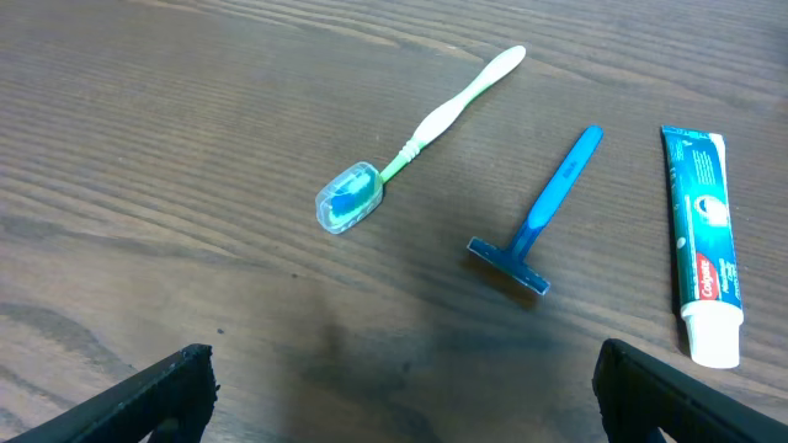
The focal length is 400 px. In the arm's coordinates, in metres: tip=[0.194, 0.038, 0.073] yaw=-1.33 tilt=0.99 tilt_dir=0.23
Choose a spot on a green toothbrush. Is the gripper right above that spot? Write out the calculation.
Green toothbrush: pixel (349, 197)
Where the gripper would land: (389, 405)
Error right in the picture ≈ -0.022 m
Error up in the picture ≈ 0.091 m
Picture right, in the arm's axes = (cos(yaw), sin(yaw)) = (cos(-1.33), sin(-1.33)) = (0.238, -0.971)
Picture up, in the arm's axes = (-sin(yaw), cos(yaw)) = (0.971, 0.238)
Move = error right × picture right + error up × picture up = -0.022 × (0.238, -0.971) + 0.091 × (0.971, 0.238) = (0.083, 0.043) m
Target = tip + move = (0.194, 0.038) + (0.083, 0.043) = (0.277, 0.081) m
Length of the move = √(0.083² + 0.043²) = 0.093 m
Lined up (within 0.02 m)? 0.093 ≥ 0.02, so no
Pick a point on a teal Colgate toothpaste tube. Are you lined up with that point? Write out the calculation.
Teal Colgate toothpaste tube: pixel (712, 314)
Where the gripper would land: (389, 405)
Error right in the picture ≈ 0.137 m
Error up in the picture ≈ 0.034 m
Picture right, in the arm's axes = (cos(yaw), sin(yaw)) = (cos(-1.33), sin(-1.33)) = (0.238, -0.971)
Picture up, in the arm's axes = (-sin(yaw), cos(yaw)) = (0.971, 0.238)
Move = error right × picture right + error up × picture up = 0.137 × (0.238, -0.971) + 0.034 × (0.971, 0.238) = (0.066, -0.125) m
Target = tip + move = (0.194, 0.038) + (0.066, -0.125) = (0.260, -0.087) m
Length of the move = √(0.066² + (-0.125)²) = 0.141 m
Lined up (within 0.02 m)? 0.141 ≥ 0.02, so no
